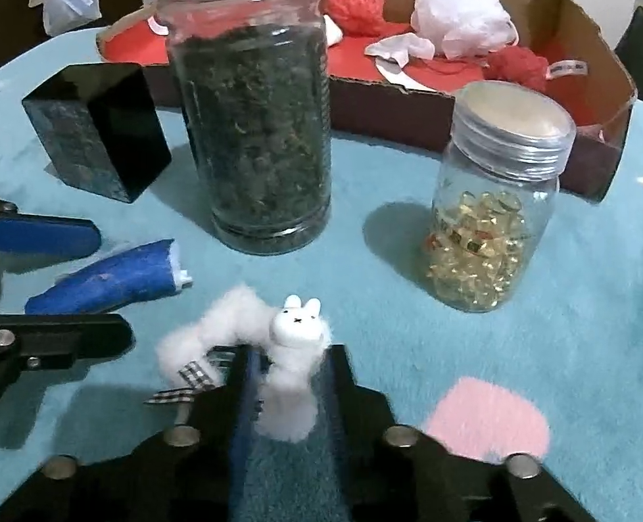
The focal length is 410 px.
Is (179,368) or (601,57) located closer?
(179,368)

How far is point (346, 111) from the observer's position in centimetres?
21.6

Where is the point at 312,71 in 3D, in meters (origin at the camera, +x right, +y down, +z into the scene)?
(-0.002, -0.063, 0.124)

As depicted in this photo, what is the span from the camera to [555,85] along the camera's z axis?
9.48 inches

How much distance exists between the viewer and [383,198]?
194mm

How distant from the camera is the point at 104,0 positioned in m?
1.163

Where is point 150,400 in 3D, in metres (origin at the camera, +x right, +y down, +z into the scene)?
(-0.058, 0.048, 0.125)

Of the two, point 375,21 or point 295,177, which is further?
point 375,21

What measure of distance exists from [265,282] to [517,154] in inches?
4.16

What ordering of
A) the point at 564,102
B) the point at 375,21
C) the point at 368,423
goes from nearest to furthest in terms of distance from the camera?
1. the point at 368,423
2. the point at 564,102
3. the point at 375,21

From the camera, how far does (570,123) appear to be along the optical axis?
0.336 ft

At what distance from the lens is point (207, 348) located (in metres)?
0.134

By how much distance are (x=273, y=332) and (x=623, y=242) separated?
0.609ft

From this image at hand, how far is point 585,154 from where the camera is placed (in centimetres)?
17.2

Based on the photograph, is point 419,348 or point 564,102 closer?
point 419,348

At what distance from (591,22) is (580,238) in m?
0.175

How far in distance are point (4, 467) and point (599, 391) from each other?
0.227 m

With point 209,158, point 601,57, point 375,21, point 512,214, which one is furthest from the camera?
point 375,21

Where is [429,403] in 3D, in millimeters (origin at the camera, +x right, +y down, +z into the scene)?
(37, 47, 127)

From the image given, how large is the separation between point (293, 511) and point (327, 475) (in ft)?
0.051

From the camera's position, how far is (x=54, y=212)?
0.646 feet

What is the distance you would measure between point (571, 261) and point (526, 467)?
0.131m

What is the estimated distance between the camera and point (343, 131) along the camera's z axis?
9.20 inches
